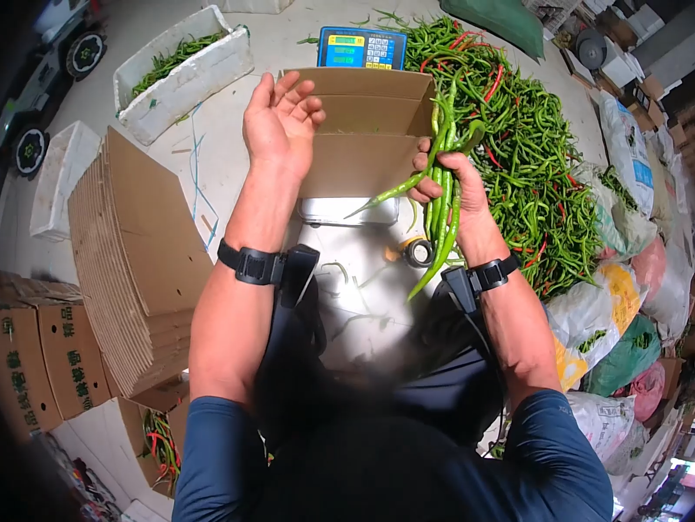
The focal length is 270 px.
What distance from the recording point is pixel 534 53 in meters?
1.012

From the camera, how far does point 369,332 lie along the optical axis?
84.5 centimetres

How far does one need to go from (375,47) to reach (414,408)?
2.831 feet

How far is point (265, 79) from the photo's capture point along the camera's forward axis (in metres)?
0.232

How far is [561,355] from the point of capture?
59.8 centimetres

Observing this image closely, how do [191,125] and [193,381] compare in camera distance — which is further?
[191,125]

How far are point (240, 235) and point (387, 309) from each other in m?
0.642

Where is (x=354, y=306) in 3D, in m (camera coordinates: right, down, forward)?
(0.021, 0.146, 0.850)

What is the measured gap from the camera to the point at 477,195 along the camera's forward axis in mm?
300

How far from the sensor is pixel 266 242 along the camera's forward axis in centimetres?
27.0

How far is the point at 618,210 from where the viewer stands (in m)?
0.673

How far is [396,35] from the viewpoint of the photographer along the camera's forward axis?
52.6cm

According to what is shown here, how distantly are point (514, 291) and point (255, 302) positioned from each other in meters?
0.323

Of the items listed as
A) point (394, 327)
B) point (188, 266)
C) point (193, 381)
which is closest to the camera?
point (193, 381)

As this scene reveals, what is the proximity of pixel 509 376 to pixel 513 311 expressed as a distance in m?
0.106

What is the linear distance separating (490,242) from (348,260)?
1.831 feet

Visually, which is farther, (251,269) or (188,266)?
(188,266)

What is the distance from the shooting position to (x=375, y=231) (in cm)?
83.6

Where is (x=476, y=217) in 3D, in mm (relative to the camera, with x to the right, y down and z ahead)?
(175, -59, 331)

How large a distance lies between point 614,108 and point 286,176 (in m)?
2.173

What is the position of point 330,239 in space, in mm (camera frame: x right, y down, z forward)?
(-54, -67, 851)

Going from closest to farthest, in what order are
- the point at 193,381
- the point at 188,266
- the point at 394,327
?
the point at 193,381
the point at 188,266
the point at 394,327

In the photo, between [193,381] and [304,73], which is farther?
[304,73]
